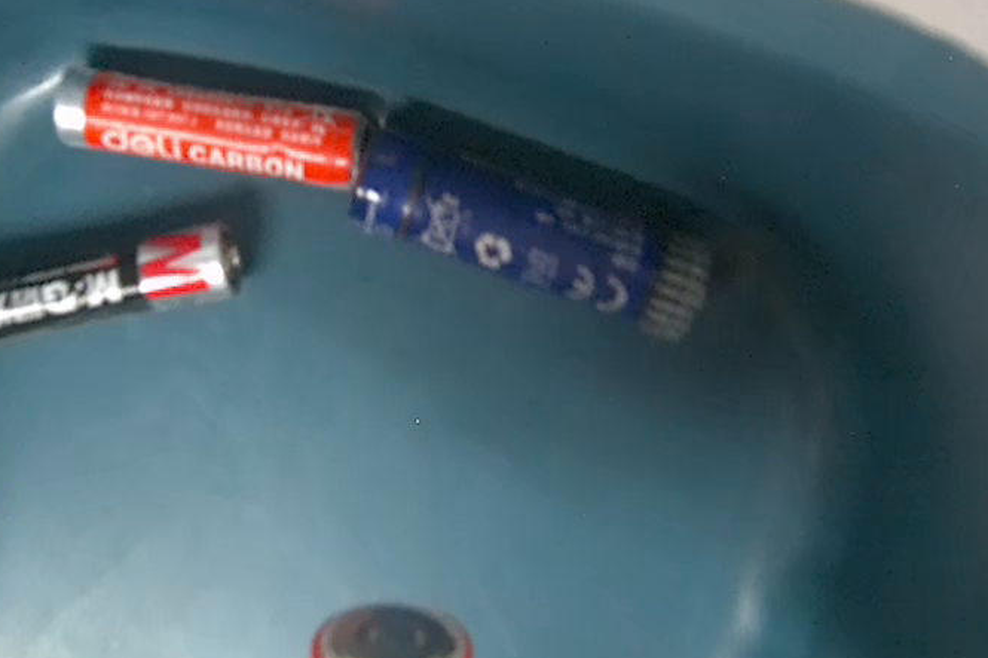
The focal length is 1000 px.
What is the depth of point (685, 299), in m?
0.13
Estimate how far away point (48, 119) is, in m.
0.14
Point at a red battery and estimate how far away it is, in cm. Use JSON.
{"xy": [384, 654], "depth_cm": 8.4}
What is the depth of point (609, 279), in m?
0.13
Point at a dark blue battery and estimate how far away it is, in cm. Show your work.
Position in the image: (612, 257)
Opposite edges: (360, 168), (704, 295)
Span in the image = sqrt((704 - 360)^2 + (295 - 168)^2) = 367 px
Real span: about 4.8 cm
Distance = focal length * real span / span in the image = 1000 * 4.8 / 367 = 13.1 cm
